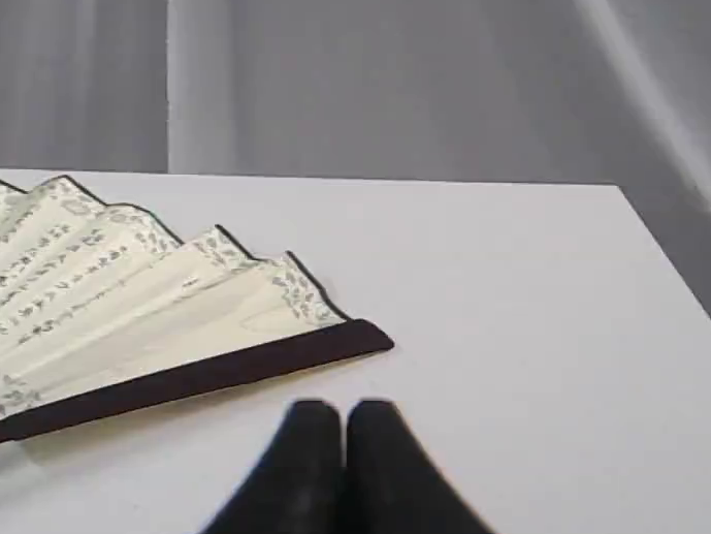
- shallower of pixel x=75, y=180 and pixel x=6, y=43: Pixel x=75, y=180.
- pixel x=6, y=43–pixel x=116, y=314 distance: 952 millimetres.
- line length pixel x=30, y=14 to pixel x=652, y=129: 900 millimetres.
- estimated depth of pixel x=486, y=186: 688 millimetres.
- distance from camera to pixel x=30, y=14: 1291 millimetres.
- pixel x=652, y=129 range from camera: 1373 millimetres.
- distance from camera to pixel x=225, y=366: 463 millimetres.
